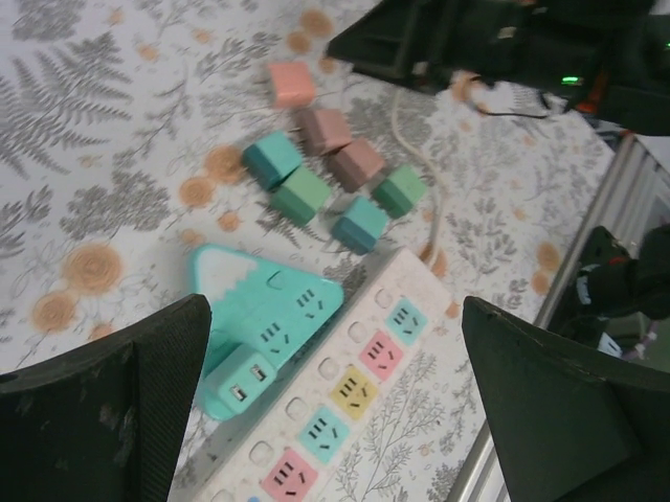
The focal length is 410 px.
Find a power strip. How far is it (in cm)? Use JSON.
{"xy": [289, 455], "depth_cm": 32.0}
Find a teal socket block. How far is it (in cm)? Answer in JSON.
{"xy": [304, 194], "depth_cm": 38.4}
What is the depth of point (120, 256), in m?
0.337
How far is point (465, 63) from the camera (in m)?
0.328
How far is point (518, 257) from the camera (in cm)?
50.3
